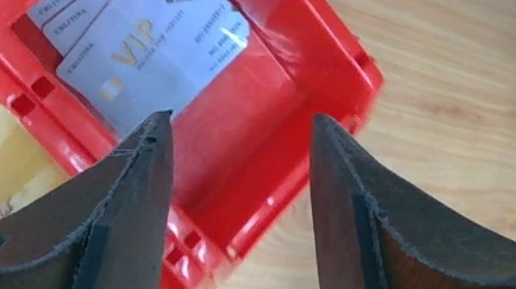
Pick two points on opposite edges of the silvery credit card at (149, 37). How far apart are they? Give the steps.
Real size ≈ 6.8 cm
Endpoints: (110, 1), (203, 88)
Size in pixels = √((203 - 110)² + (88 - 1)²) = 127 px
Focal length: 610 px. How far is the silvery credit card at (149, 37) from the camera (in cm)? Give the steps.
Distance = focal length × real size / size in pixels = 610 × 6.8 / 127 = 32.7 cm
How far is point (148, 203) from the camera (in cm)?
10.7
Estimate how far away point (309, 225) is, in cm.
37.2
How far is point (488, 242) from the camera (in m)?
0.076
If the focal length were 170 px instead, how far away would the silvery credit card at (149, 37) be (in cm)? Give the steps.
Distance = focal length × real size / size in pixels = 170 × 6.8 / 127 = 9.1 cm
